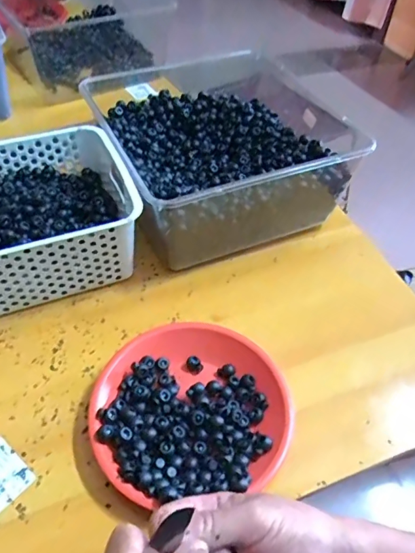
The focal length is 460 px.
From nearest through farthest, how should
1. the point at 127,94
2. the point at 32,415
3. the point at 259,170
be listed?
the point at 32,415 → the point at 259,170 → the point at 127,94

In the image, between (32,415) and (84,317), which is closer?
(32,415)

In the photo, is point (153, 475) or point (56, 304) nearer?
point (153, 475)

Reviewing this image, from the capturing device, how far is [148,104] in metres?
0.675

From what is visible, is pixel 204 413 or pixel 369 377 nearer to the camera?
pixel 204 413

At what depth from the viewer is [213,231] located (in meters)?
0.563

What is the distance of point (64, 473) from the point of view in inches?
16.85

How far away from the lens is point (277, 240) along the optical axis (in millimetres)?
633

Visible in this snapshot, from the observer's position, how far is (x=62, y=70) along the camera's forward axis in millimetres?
959

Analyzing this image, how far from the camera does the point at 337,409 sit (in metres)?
0.495

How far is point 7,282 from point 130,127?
288 mm

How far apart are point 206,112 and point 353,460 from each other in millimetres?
526

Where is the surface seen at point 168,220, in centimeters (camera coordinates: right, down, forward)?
(-4.6, -6.5, 53.0)

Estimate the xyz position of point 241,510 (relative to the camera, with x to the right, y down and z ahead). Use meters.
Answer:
(0.021, 0.145, 0.284)

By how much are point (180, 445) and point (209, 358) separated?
10.6 cm

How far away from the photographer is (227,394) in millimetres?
471

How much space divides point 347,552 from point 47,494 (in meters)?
0.267

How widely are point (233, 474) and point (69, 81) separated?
84.2cm

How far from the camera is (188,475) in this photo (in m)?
0.415

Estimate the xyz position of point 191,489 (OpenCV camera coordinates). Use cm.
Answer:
(-1.4, 18.8, 40.4)

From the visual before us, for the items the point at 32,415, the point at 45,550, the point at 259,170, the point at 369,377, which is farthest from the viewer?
the point at 259,170

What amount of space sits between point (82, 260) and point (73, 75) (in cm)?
60.2

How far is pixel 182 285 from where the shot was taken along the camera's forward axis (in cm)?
58.3
